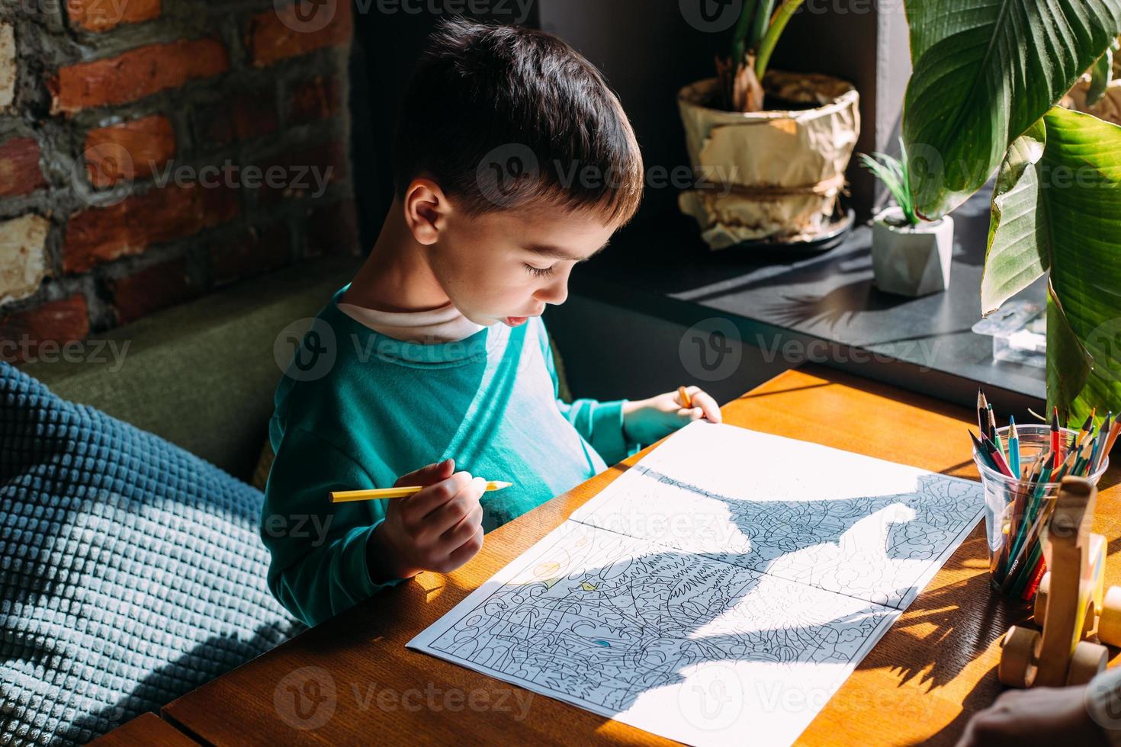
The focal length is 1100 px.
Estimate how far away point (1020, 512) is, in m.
0.777
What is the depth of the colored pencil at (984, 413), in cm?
82.8
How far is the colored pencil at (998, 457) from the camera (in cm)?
78.9
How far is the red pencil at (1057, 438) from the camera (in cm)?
78.0
